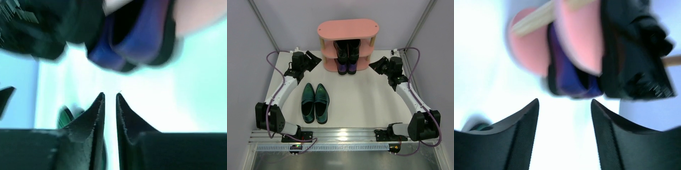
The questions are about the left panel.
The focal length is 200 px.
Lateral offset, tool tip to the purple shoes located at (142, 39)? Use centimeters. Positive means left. -4.7
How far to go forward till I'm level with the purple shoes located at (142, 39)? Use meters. 0.148
